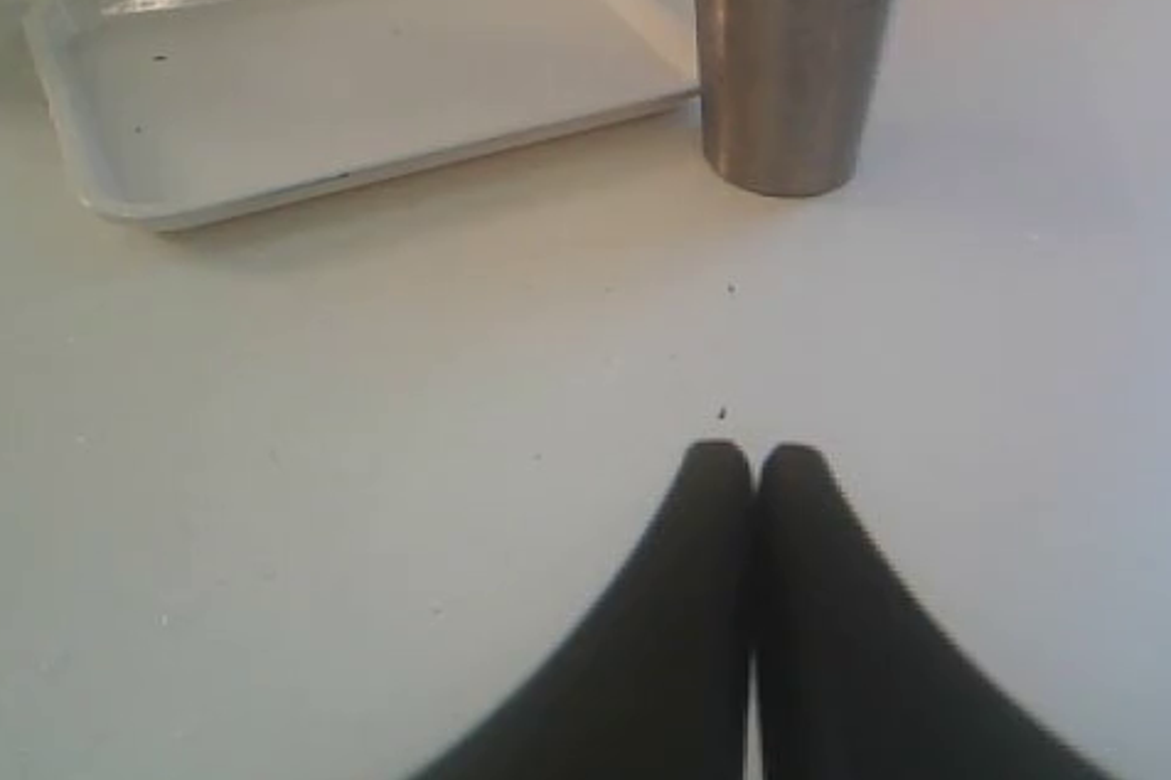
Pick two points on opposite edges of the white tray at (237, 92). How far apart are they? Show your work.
Real span ≈ 24.8 cm
Edge pixels: (58, 125), (658, 5)
Span in pixels = √((658 - 58)² + (125 - 5)²) = 612 px
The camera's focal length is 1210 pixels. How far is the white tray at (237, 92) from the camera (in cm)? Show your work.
Depth = focal length × real span / span in pixels = 1210 × 24.8 / 612 = 49.0 cm
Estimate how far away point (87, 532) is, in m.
0.318
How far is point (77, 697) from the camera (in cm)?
28.0
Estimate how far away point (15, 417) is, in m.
0.350
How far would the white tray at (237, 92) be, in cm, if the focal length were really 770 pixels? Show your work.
Depth = focal length × real span / span in pixels = 770 × 24.8 / 612 = 31.2 cm
